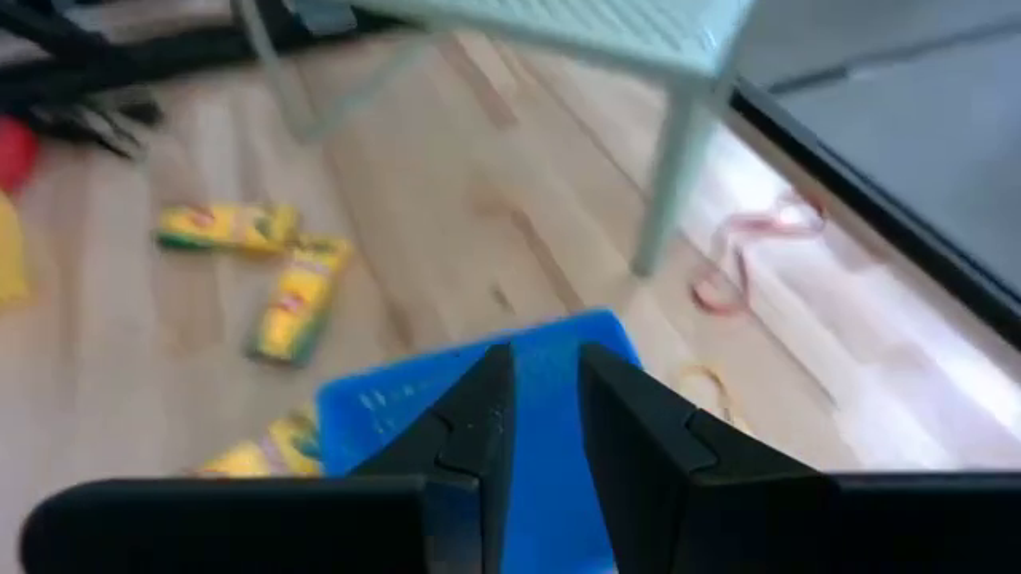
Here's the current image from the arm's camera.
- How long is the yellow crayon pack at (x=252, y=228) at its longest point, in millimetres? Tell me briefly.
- End to end, the yellow crayon pack at (x=252, y=228) spans about 98 mm.
